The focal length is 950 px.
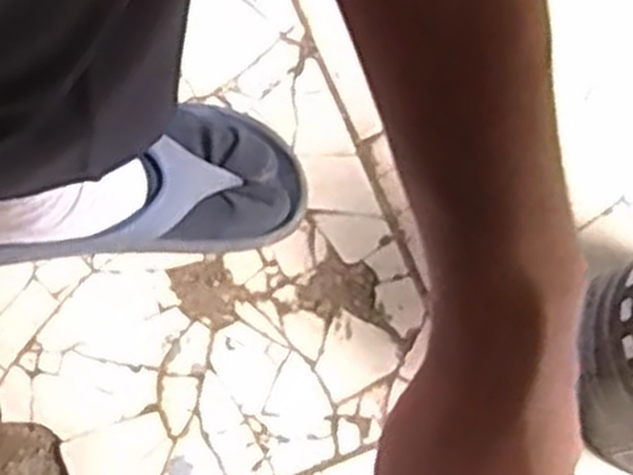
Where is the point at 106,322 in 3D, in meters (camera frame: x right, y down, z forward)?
(-0.140, 0.056, 0.620)

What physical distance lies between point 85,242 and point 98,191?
0.179 feet

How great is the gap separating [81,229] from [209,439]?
15.9cm

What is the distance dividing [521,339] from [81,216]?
1.106 feet

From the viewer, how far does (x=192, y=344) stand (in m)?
0.624

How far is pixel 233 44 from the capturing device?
69.1cm

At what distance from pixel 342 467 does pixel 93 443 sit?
0.162 meters

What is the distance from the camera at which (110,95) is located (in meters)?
0.431

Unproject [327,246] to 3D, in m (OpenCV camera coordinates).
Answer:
(0.006, 0.007, 0.660)

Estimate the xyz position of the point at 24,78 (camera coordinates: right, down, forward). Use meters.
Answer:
(-0.116, -0.062, 0.374)

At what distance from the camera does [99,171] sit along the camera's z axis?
51.4cm

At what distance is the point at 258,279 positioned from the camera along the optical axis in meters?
0.647

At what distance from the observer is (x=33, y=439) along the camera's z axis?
23.41 inches

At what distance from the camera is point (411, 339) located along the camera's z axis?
2.123 feet

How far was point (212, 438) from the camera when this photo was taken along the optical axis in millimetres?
607

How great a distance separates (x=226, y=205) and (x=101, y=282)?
0.333 ft

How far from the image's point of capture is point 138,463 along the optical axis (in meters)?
0.596

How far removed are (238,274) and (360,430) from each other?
0.434 ft
